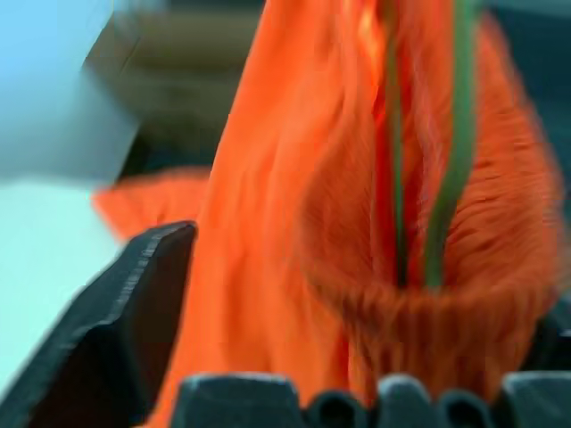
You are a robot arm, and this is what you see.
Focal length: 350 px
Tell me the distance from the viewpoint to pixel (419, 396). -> It's about 5.6 centimeters away.
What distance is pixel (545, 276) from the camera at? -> It's about 7.7 centimeters away.
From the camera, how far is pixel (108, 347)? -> Somewhere near 6.1 centimeters.
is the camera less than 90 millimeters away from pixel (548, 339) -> Yep.
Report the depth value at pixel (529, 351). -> I'd say 6.7 centimeters.
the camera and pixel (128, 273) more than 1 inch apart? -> Yep.
